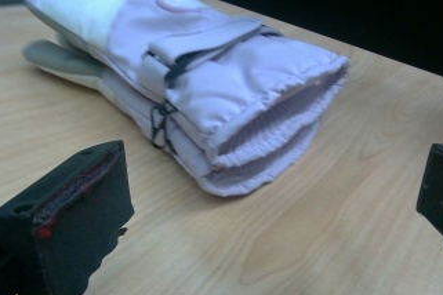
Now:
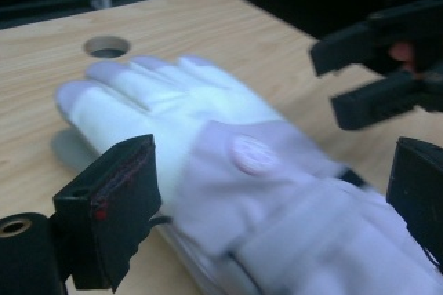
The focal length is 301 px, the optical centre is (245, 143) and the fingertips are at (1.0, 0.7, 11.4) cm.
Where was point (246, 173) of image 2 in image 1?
[168, 10]
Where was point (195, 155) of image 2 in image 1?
[127, 3]
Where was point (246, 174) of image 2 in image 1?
[167, 11]
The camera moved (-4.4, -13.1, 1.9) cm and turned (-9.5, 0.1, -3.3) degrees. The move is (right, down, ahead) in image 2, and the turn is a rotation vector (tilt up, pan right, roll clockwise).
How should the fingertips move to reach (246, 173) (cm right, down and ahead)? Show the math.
Same point in image 1: (168, 10)
Lens distortion: small
With the camera's turn undone = (168, 10) rotated by (9.5, -0.1, 3.3) degrees = (170, -60)
Parallax in y = -60 - 173 = -233 px
Pixels from centre = -60 - 143 = -203 px
Depth = (focal length × move down - pixels from centre × move ahead) / parallax = (301 × (-13.1) - (-203) × 1.9) / (-233) = (-3943.1 - (-385.7)) / (-233) = -3557.4 / (-233) = 15.3 cm
Right of the camera = (x - centre x) × depth / focal length = (246 - 245) × 15.3 / 301 = 0.1 cm
Down from the camera = (y - centre y) × depth / focal length = (173 - 143) × 15.3 / 301 = 1.5 cm
Offset = (right, down, depth) - fingertips = (0.1, 1.5, 15.3) - (1.0, 0.7, 11.4) = (-0.9, 0.8, 3.9) cm
Between the fingers? no
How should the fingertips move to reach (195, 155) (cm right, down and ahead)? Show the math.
Same point in image 1: (127, 3)
Lens distortion: small
With the camera's turn undone = (127, 3) rotated by (9.5, -0.1, 3.3) degrees = (125, -71)
Parallax in y = -71 - 155 = -226 px
Pixels from centre = -71 - 143 = -214 px
Depth = (focal length × move down - pixels from centre × move ahead) / parallax = (301 × (-13.1) - (-214) × 1.9) / (-226) = (-3943.1 - (-406.6)) / (-226) = -3536.5 / (-226) = 15.6 cm
Right of the camera = (x - centre x) × depth / focal length = (195 - 245) × 15.6 / 301 = -2.6 cm
Down from the camera = (y - centre y) × depth / focal length = (155 - 143) × 15.6 / 301 = 0.6 cm
Offset = (right, down, depth) - fingertips = (-2.6, 0.6, 15.6) - (1.0, 0.7, 11.4) = (-3.6, -0.1, 4.2) cm
Between the fingers? no
